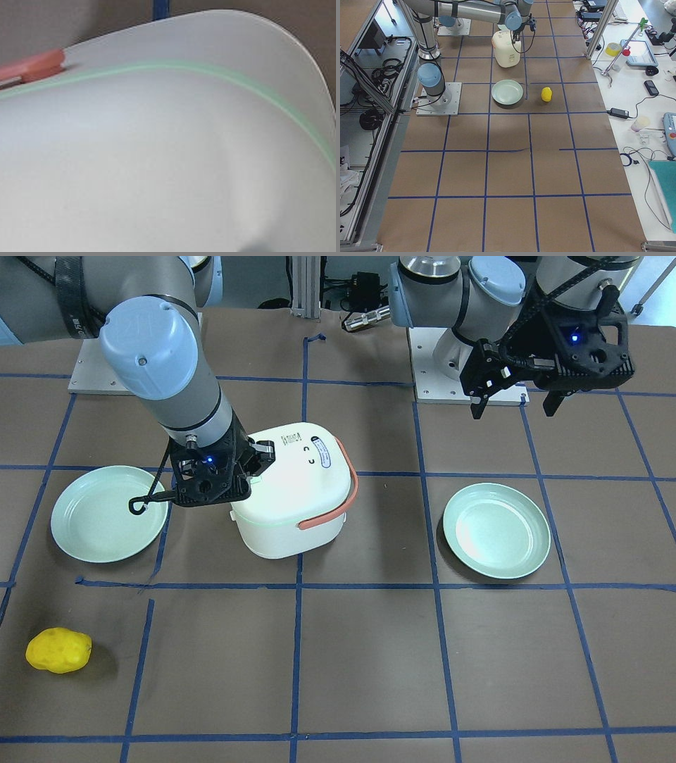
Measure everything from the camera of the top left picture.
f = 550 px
**Question:** I'm trying to tell which is farther from the camera, the spot at pixel (x=194, y=24) or the spot at pixel (x=226, y=201).
**Answer:** The spot at pixel (x=194, y=24)

**Question:** The spot at pixel (x=269, y=75) closer than the spot at pixel (x=207, y=114)?
**Answer:** No

**Question:** depth from camera for the spot at pixel (x=110, y=232)
[inches] No need to be exact.
**Answer:** 6 inches

